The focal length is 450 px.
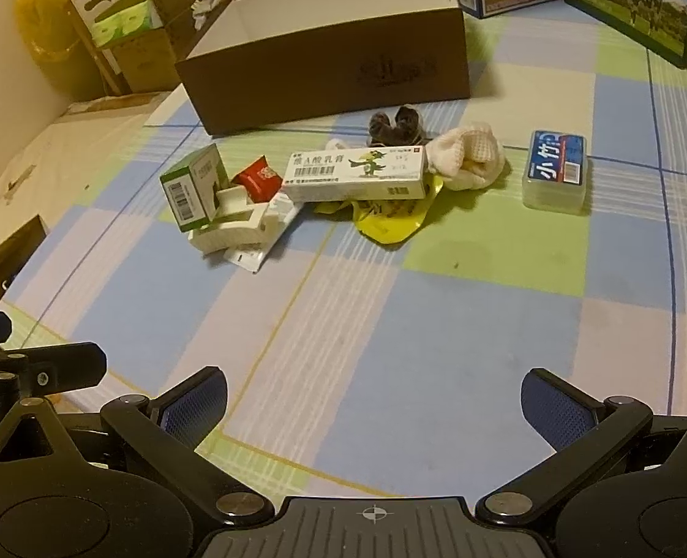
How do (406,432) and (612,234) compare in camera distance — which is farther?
(612,234)

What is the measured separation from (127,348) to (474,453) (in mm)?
304

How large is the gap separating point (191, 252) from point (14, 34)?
5.421 feet

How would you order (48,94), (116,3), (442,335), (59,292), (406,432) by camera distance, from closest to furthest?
1. (406,432)
2. (442,335)
3. (59,292)
4. (116,3)
5. (48,94)

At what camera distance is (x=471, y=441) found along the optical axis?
269 millimetres

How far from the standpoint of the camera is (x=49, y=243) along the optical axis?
524 millimetres

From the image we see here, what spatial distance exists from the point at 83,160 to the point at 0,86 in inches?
24.54

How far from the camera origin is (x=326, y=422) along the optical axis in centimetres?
30.1

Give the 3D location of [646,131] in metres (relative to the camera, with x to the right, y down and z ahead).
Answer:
(0.322, -0.156, 0.394)

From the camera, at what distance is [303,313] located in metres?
0.363

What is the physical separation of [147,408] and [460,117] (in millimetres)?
464

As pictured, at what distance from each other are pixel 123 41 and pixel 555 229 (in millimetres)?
1401

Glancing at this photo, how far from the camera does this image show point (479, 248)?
14.19 inches

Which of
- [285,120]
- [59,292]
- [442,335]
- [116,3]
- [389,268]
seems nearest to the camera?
[442,335]

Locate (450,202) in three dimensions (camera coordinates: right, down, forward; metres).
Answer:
(0.096, -0.068, 0.399)

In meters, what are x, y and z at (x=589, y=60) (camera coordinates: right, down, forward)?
(0.321, -0.288, 0.492)

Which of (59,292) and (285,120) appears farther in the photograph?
(285,120)

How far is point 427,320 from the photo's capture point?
0.332m

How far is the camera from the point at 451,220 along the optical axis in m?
0.387

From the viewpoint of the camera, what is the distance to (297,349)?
1.127 feet

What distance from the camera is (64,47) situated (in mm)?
1325

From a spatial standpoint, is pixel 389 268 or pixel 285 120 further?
pixel 285 120

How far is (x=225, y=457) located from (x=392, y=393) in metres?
0.126
